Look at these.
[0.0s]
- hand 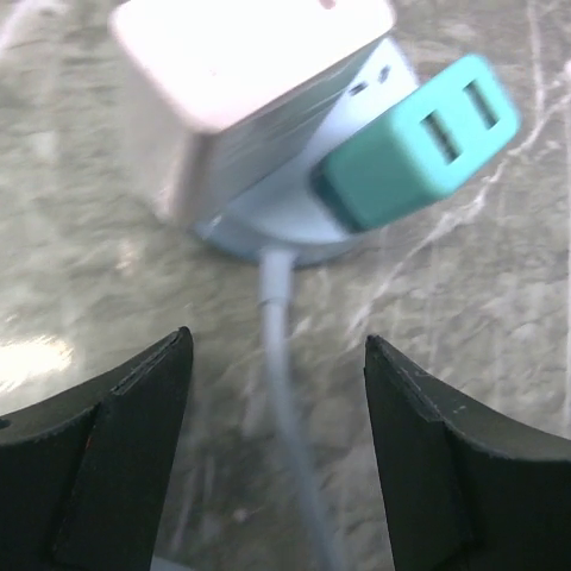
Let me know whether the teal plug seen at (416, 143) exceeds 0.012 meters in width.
Yes
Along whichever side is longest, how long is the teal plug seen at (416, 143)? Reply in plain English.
Physically, the teal plug seen at (416, 143) is about 0.056 meters in length.
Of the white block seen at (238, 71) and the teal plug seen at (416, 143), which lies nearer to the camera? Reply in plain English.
The nearer to the camera, of the white block seen at (238, 71) and the teal plug seen at (416, 143), is the white block.
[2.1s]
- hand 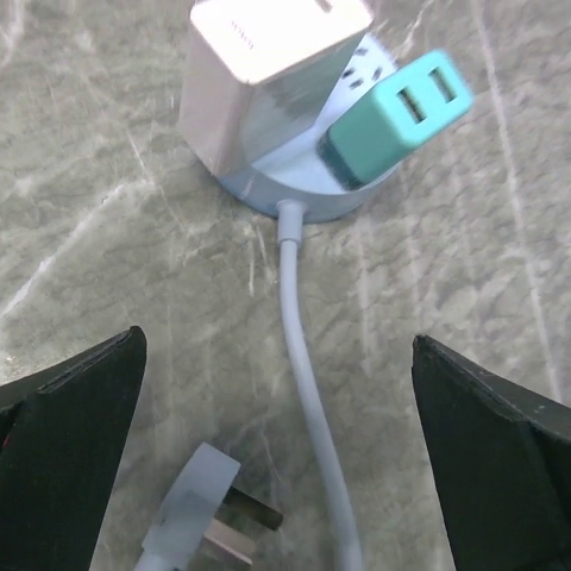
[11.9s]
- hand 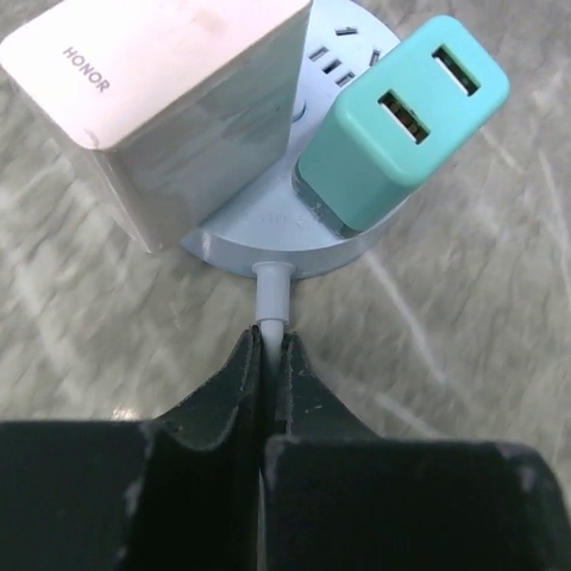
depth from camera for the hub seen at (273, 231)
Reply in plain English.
The distance between the lens and the hub seen at (273, 231) is 0.141 meters.
